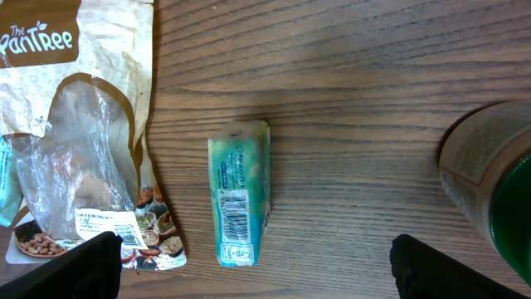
Q1. How far left or right should I steer the arm to line up with the teal packet at (x=241, y=144)?
A1. left by 11 millimeters

Q2. How far left or right should I steer the arm to line up with the snack pouch at (x=76, y=42)?
(A) right by 117 millimeters
(B) left by 117 millimeters
A2. B

Q3. In the image, to point at the snack pouch at (x=76, y=42), up or down for the end effector?
(A) up
(B) down
A3. A

Q4. In the direction the gripper is pointing, how far off is the teal packet at (x=241, y=144)?
(A) 25 millimeters
(B) 197 millimeters
(C) 50 millimeters
(D) 99 millimeters
A4. C

Q5. Checking: how far is the snack pouch at (x=76, y=42) from my camera right now?
(A) 17 millimeters
(B) 36 millimeters
(C) 78 millimeters
(D) 166 millimeters
A5. D

